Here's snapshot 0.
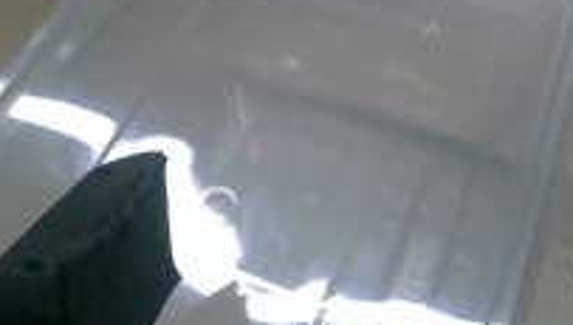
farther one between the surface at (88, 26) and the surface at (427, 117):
the surface at (88, 26)
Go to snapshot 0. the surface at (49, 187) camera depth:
20.1 cm
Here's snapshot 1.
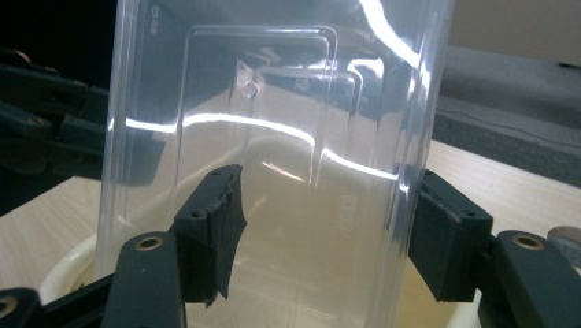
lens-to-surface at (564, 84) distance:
170.1 cm
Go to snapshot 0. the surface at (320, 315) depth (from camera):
16.6 cm
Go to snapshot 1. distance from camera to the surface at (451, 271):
7.0 cm
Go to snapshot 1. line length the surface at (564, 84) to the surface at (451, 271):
229.7 cm
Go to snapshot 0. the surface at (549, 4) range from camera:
21.1 cm
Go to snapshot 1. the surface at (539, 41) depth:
123.3 cm
